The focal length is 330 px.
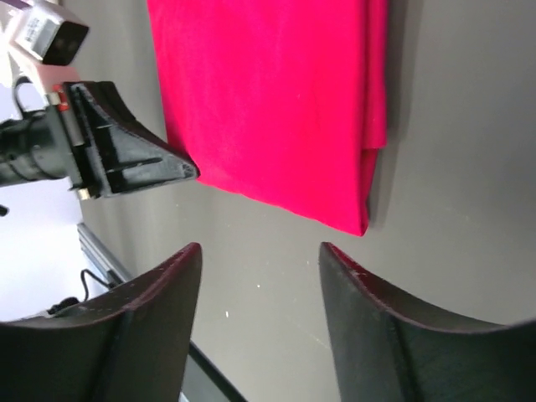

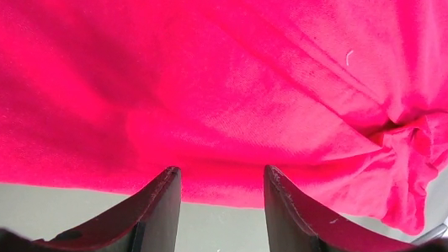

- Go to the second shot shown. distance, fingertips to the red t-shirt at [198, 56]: 6 centimeters
